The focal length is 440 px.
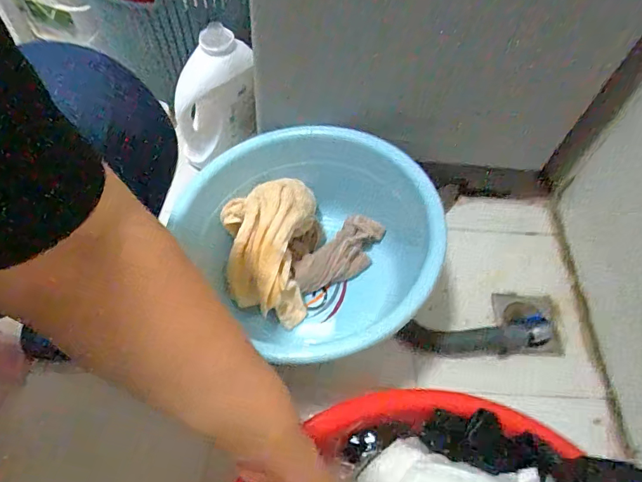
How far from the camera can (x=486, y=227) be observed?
0.83m

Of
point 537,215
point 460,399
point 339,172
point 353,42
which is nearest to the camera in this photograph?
point 460,399

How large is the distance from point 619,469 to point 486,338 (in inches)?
10.18

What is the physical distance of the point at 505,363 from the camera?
68.3 cm

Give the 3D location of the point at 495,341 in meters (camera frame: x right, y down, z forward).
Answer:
(0.274, 0.158, 0.685)

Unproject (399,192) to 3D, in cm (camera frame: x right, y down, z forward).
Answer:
(12.8, -7.9, 70.9)

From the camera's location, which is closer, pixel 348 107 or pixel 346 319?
pixel 346 319

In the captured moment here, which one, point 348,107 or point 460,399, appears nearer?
point 460,399

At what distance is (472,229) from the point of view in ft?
2.73

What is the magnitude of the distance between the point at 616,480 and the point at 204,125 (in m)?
0.80

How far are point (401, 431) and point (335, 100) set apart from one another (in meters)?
0.58

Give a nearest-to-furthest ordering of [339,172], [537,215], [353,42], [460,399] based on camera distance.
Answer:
[460,399]
[353,42]
[339,172]
[537,215]

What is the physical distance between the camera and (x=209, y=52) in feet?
2.42

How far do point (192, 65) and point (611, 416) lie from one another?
0.88 meters

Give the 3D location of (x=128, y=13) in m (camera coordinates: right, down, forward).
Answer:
(-0.324, -0.384, 0.735)

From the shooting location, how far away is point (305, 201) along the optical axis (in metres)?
0.68

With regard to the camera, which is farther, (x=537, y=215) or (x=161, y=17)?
(x=537, y=215)

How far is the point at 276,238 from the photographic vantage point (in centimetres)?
66.8

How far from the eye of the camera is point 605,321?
745mm

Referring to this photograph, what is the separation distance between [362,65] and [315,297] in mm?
384

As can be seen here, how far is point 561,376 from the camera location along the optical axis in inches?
26.82

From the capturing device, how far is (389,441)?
1.568 feet

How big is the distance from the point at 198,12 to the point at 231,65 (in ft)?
0.30
